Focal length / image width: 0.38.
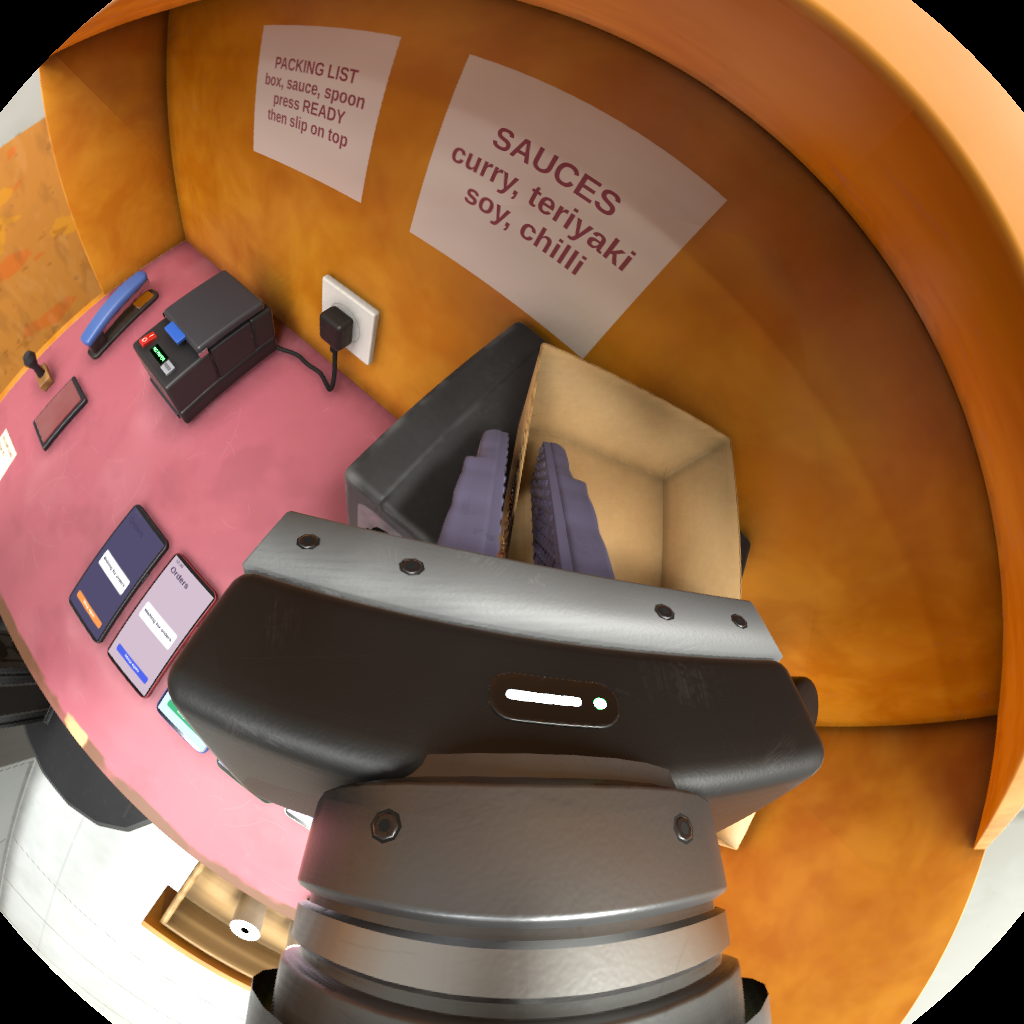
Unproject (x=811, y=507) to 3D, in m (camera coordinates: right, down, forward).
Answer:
(0.219, -0.003, 0.228)

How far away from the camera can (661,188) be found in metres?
0.141

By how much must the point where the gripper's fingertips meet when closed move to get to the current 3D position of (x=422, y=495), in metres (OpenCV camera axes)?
(-0.049, 0.017, 0.008)

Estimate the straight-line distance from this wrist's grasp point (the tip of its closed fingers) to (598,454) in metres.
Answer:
0.079

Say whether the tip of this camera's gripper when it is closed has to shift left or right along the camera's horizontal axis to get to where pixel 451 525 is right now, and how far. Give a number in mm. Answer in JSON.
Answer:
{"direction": "left", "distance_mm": 20}

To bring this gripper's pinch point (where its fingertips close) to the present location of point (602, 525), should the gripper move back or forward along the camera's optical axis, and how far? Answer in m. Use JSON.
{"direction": "forward", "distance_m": 0.043}

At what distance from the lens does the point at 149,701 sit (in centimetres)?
25.8

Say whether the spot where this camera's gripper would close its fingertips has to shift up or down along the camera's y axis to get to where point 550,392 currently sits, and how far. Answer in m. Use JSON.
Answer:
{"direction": "up", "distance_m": 0.040}

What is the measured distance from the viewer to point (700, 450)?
23.2 cm

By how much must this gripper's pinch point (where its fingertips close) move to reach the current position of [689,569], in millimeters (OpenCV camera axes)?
(103, 59, 33)

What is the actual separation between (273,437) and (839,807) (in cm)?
92.8

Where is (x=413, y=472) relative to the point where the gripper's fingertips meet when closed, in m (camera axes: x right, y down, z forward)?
(-0.054, 0.005, 0.010)

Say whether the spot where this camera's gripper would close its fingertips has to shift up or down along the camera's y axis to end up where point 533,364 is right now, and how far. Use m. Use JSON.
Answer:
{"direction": "up", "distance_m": 0.073}

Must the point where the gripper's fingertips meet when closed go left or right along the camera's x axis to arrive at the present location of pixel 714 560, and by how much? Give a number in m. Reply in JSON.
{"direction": "right", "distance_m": 0.113}

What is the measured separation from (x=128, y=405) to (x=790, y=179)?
2.220ft

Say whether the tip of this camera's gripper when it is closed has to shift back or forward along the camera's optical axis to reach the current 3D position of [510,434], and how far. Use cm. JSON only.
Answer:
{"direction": "forward", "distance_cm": 3.9}

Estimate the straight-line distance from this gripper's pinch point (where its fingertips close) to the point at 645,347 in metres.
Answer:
0.122

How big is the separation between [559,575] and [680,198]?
0.651 ft

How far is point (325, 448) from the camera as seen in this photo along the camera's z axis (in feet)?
1.393

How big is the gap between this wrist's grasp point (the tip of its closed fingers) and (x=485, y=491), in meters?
0.067
